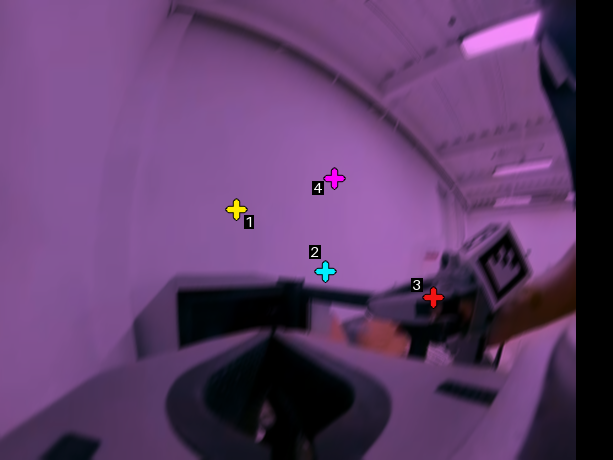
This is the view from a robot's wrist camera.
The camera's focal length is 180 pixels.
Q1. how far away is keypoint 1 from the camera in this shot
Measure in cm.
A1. 89.0 centimeters

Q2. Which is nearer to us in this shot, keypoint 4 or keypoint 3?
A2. keypoint 3

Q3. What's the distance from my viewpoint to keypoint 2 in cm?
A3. 118.0 centimeters

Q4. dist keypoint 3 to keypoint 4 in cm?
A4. 123.7 centimeters

